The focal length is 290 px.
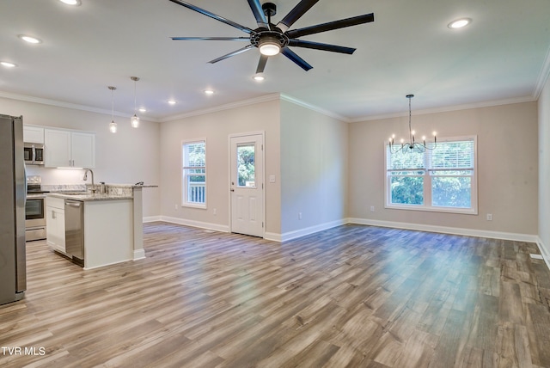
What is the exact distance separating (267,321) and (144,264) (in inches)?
93.9

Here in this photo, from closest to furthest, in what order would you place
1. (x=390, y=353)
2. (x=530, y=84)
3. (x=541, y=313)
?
(x=390, y=353) → (x=541, y=313) → (x=530, y=84)

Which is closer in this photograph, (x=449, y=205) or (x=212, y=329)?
(x=212, y=329)

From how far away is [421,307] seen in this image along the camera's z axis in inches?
110

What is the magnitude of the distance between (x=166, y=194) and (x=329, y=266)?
5529mm

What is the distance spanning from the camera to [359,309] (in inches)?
108

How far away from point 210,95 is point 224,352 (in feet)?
15.5

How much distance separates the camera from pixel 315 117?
21.7 feet

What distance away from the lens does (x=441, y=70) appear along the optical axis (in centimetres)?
426

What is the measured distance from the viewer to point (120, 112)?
7.19 m

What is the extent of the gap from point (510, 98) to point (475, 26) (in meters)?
3.70

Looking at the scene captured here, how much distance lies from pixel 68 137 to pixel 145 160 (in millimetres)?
1893

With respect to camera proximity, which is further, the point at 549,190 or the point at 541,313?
the point at 549,190

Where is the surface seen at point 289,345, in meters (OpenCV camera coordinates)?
(0.10, 1.19, 2.16)

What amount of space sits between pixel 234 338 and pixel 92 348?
1.01 metres

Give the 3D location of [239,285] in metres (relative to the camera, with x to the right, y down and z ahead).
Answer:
(-0.40, 1.15, 3.31)

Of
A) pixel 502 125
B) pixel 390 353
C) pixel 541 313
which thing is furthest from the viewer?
pixel 502 125

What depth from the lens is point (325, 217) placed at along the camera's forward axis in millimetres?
6926

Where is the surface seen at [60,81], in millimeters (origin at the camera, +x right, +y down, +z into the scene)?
(-3563, -1707, 4871)

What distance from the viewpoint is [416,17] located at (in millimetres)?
2873

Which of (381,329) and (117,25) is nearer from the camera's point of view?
(381,329)

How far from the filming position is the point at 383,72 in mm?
4371

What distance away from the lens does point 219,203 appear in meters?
6.67
